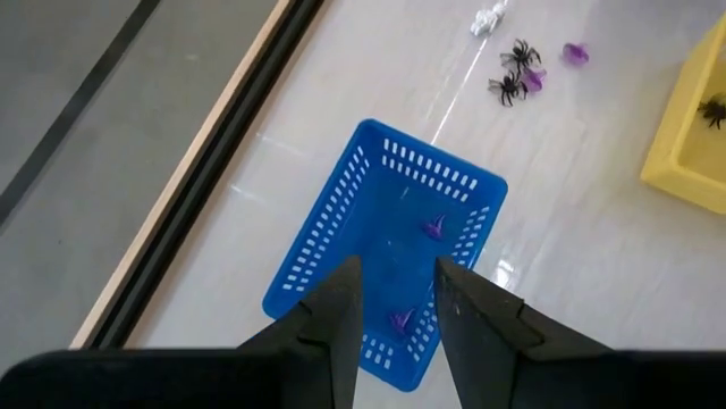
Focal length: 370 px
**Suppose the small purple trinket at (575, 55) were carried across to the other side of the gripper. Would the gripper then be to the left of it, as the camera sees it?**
no

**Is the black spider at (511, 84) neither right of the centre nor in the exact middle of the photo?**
no

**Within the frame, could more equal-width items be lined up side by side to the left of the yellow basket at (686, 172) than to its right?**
yes

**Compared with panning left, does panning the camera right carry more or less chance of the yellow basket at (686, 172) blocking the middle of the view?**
more

